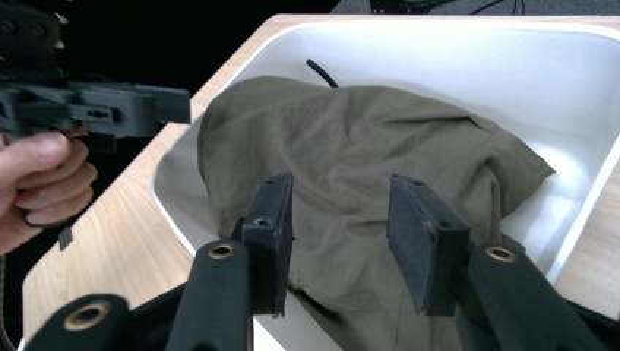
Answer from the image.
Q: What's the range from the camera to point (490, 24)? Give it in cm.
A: 18.0 cm
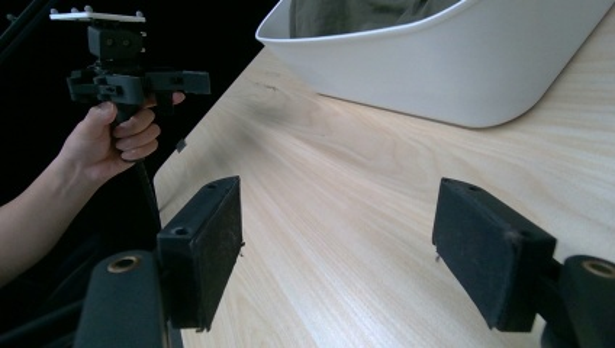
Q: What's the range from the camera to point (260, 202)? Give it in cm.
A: 33.1 cm
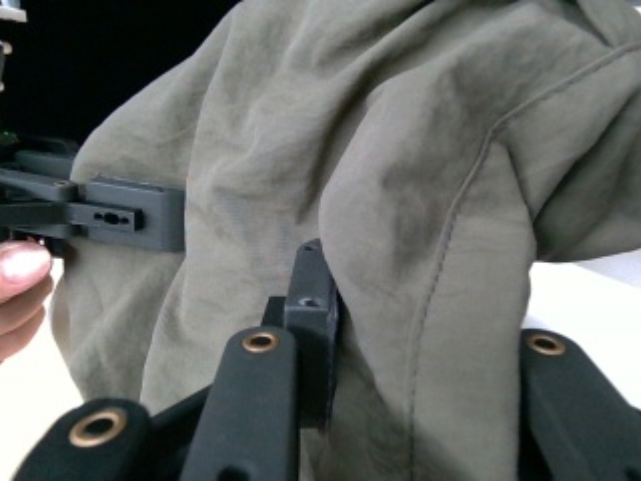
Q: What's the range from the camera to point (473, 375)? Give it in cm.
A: 6.8 cm
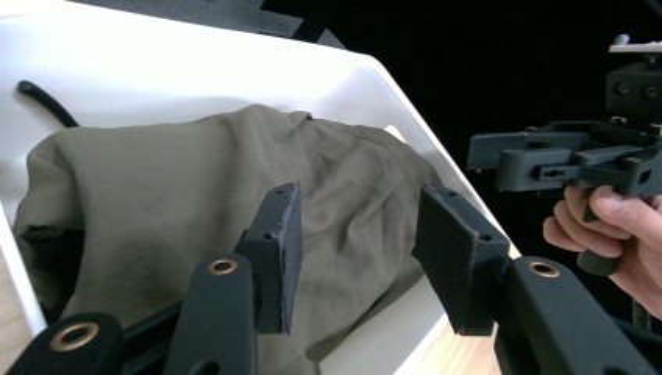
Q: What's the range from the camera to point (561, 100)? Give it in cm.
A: 103.7 cm
